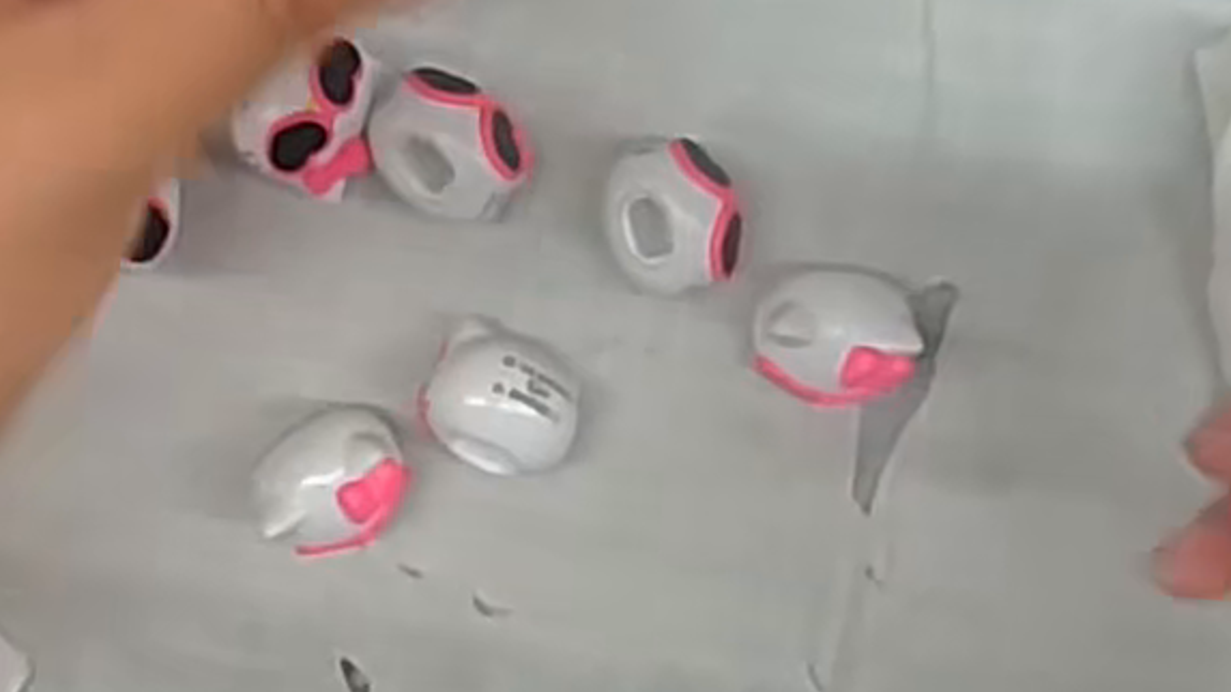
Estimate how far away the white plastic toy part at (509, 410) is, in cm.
26.2
